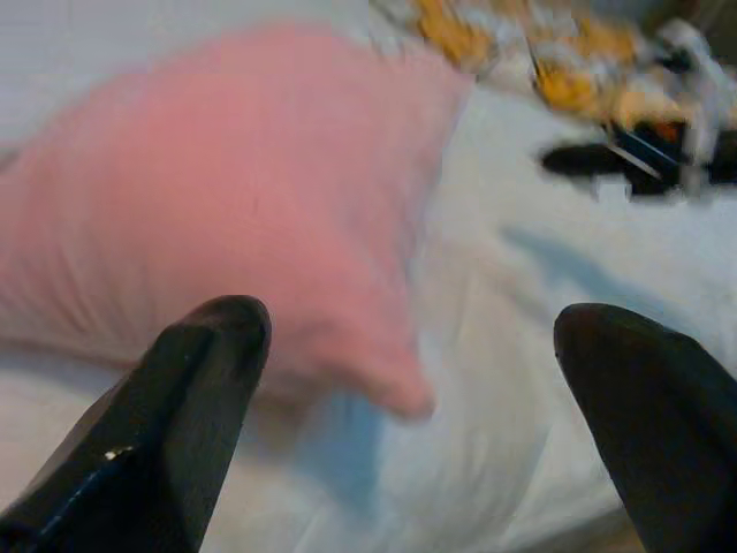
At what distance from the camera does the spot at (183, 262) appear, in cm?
19.7 cm
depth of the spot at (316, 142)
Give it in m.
0.239 m
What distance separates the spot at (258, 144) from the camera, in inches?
8.6 in
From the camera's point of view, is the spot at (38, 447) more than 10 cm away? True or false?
True
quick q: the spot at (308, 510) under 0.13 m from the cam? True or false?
False
